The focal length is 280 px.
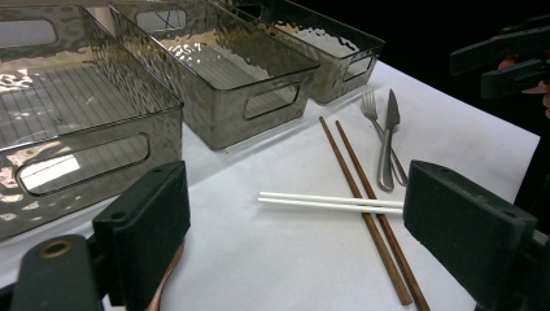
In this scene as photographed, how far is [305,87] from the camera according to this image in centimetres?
35.0

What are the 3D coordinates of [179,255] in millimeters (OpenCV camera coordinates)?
(-72, 76, 212)

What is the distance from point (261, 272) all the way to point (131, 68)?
0.239 m

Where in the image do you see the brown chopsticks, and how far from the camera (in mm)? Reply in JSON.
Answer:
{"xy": [354, 188], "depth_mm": 302}

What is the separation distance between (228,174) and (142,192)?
214 millimetres

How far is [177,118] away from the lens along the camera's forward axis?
0.235 m

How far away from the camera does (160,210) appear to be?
2.96 inches

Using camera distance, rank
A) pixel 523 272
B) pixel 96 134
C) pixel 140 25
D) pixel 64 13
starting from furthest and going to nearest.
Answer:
pixel 140 25
pixel 64 13
pixel 96 134
pixel 523 272

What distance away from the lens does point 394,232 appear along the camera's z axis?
0.273 metres

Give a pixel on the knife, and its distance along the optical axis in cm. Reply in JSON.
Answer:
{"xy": [389, 141], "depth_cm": 37.2}

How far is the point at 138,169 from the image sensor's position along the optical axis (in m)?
0.239

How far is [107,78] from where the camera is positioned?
14.59 inches

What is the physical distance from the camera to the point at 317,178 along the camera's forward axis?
30.9cm

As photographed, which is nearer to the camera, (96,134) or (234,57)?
(96,134)

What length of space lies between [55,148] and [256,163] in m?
0.176

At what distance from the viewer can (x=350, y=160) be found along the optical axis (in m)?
0.344

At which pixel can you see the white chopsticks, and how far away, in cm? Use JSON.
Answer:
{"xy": [324, 201], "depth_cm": 28.3}

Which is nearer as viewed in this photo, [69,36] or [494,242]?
[494,242]

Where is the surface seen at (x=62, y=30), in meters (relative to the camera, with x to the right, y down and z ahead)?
(-0.269, -0.159, 0.354)

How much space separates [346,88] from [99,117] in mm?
349
